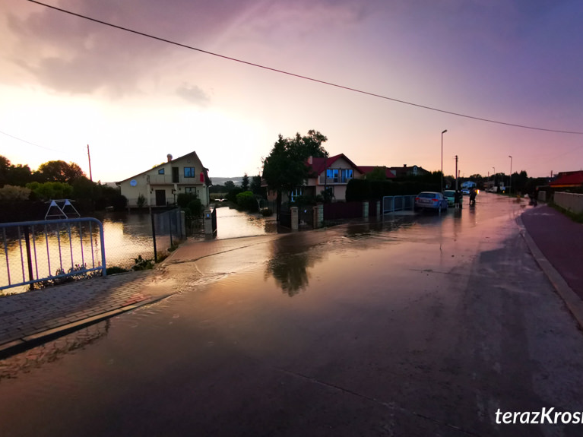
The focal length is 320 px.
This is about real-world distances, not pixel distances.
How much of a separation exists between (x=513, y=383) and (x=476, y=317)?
5.81ft

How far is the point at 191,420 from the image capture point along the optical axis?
283 cm

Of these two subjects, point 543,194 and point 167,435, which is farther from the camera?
point 543,194

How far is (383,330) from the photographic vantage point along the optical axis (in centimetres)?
441

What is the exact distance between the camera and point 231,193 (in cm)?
5721

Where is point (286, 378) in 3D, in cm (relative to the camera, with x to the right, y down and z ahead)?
(-5, 169, 337)

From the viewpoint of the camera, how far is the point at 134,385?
3.40 metres

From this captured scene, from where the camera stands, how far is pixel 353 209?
2201 centimetres

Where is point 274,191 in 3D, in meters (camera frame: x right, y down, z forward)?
(-1.38, -2.13, 25.76)

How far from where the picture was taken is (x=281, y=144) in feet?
82.5

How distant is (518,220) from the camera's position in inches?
753

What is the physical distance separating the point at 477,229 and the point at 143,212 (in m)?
33.0

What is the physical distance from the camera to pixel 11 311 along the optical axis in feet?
17.6

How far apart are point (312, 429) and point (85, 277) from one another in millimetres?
7061

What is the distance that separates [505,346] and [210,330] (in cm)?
393

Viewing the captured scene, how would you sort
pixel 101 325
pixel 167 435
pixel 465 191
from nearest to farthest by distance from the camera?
1. pixel 167 435
2. pixel 101 325
3. pixel 465 191

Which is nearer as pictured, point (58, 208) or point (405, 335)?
point (405, 335)

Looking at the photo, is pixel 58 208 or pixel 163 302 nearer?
pixel 163 302

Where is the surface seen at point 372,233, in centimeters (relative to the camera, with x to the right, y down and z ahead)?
(375, 70, 1454)

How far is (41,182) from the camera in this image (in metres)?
51.8

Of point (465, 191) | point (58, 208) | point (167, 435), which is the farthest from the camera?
point (465, 191)

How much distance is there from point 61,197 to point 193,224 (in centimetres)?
2536

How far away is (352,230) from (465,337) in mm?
11711
